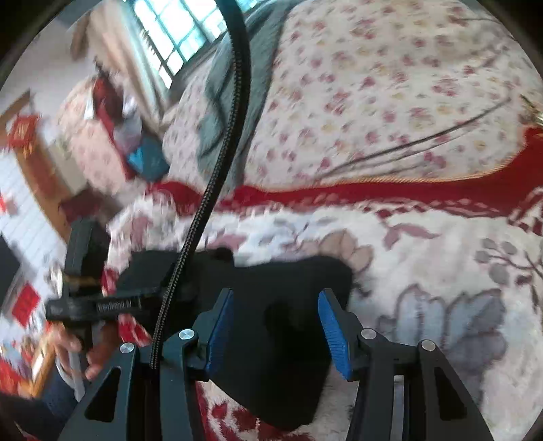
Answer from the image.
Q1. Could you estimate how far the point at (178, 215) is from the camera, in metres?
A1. The point at (178, 215) sits 0.700 m from the camera.

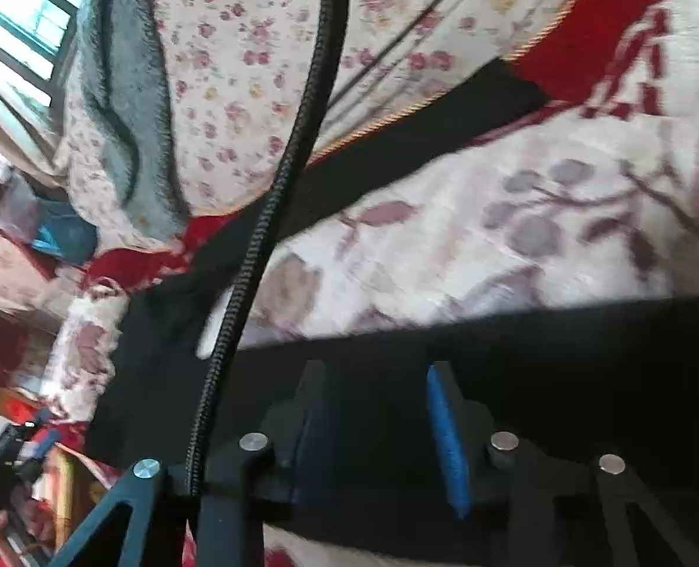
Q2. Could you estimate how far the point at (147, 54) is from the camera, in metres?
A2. The point at (147, 54) sits 0.448 m from the camera.

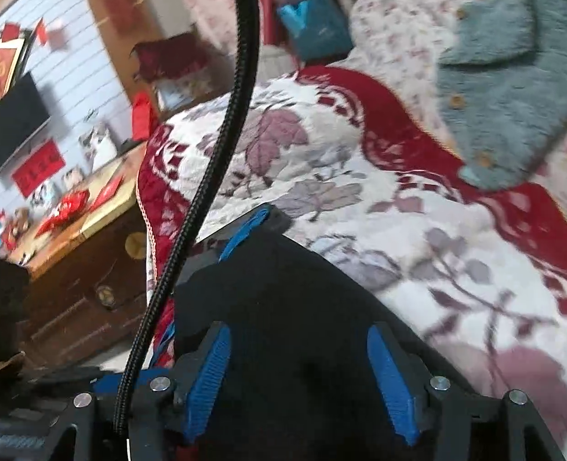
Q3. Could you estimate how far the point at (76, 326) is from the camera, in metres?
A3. The point at (76, 326) sits 0.687 m from the camera.

